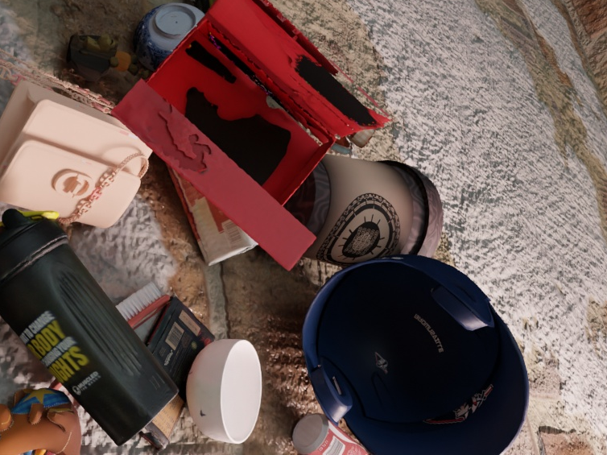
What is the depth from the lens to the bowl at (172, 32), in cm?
94.2
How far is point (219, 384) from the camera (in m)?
0.758
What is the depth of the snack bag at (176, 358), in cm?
78.1
